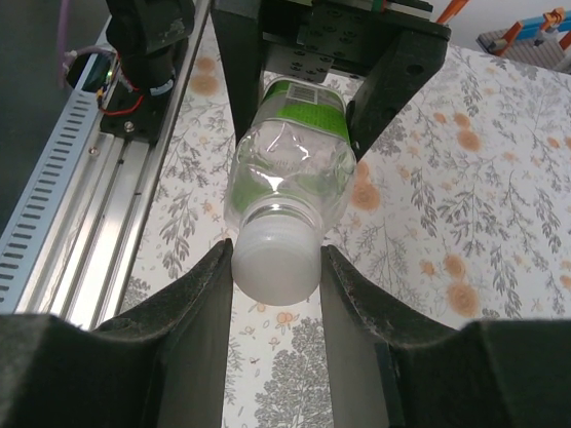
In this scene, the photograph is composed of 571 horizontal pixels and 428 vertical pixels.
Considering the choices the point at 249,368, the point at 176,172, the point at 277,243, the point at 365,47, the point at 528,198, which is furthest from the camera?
the point at 528,198

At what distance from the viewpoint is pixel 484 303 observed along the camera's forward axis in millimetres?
489

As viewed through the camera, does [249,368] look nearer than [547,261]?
Yes

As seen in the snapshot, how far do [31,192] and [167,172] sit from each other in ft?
0.48

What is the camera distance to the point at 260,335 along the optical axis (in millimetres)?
415

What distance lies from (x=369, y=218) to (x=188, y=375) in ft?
1.49

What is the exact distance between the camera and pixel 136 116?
494 mm

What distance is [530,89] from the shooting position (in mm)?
718

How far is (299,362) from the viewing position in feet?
1.35

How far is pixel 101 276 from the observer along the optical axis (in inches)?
16.05

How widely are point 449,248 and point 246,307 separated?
27.0 cm

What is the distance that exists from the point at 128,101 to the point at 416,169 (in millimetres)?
395

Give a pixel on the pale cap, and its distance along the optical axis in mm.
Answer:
[274,260], 140 mm

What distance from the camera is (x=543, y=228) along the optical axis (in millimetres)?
567

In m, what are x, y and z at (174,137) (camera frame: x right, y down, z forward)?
(-0.141, -0.098, 0.507)

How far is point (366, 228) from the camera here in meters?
0.50

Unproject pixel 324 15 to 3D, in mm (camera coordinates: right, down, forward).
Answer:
(17, -89, 178)
